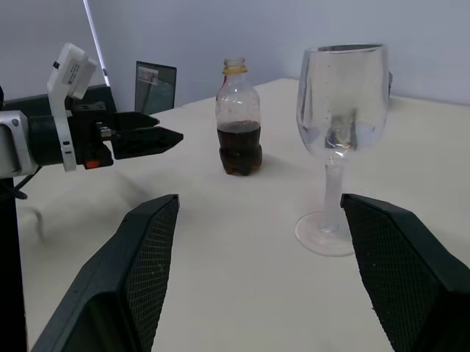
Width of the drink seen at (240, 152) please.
around 2.2in
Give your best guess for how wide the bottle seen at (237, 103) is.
around 2.2in
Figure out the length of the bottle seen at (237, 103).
around 5.8in
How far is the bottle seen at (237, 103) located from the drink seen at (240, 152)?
around 2.5in
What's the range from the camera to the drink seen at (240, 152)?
around 15.0in
